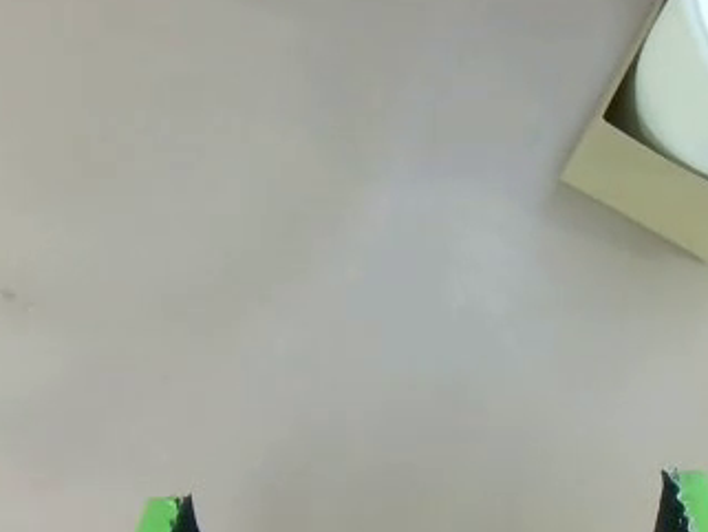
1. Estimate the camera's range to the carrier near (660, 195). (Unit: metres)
0.310 m.
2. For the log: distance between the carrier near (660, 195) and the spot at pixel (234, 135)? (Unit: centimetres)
19.7 cm.
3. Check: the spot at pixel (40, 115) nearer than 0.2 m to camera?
No.
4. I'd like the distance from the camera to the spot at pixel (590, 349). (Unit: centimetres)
35.3 cm.
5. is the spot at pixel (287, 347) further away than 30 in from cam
No.
